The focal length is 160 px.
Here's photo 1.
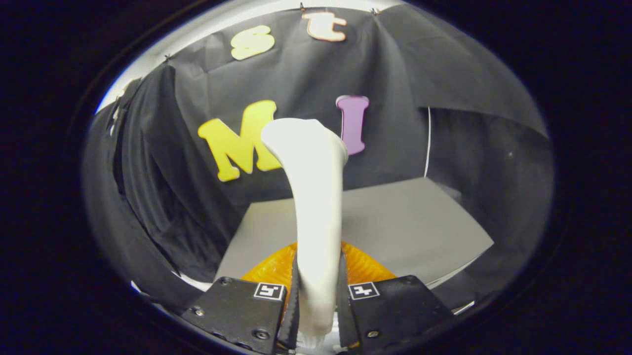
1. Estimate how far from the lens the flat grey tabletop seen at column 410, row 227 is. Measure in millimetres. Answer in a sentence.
The scene depth at the flat grey tabletop seen at column 410, row 227 is 250mm.
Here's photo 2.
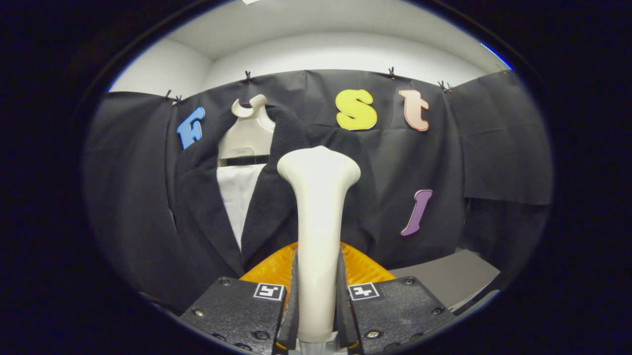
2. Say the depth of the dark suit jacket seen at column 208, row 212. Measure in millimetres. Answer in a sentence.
The dark suit jacket seen at column 208, row 212 appears at a camera distance of 210mm.
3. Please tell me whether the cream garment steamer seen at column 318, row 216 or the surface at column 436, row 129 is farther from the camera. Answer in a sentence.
From the camera's viewpoint, the farther of the cream garment steamer seen at column 318, row 216 and the surface at column 436, row 129 is the surface at column 436, row 129.
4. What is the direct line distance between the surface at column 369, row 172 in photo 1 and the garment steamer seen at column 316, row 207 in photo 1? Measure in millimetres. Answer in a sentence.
Going straight from the surface at column 369, row 172 in photo 1 to the garment steamer seen at column 316, row 207 in photo 1 covers 677mm.
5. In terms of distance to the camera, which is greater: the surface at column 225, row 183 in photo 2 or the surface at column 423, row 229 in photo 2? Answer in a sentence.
Depth comparison of the surface at column 225, row 183 in photo 2 and the surface at column 423, row 229 in photo 2: the farther is the surface at column 423, row 229 in photo 2.
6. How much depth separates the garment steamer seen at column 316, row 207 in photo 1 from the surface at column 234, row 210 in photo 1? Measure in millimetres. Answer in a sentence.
The distance from the camera to the surface at column 234, row 210 in photo 1 exceeds that to the garment steamer seen at column 316, row 207 in photo 1 by 208mm.
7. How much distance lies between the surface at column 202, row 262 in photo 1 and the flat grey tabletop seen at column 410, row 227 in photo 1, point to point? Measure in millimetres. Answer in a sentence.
The actual distance between the surface at column 202, row 262 in photo 1 and the flat grey tabletop seen at column 410, row 227 in photo 1 is close to 433mm.
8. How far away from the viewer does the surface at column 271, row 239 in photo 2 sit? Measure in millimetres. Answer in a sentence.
The surface at column 271, row 239 in photo 2 has a depth from the camera of 205mm.
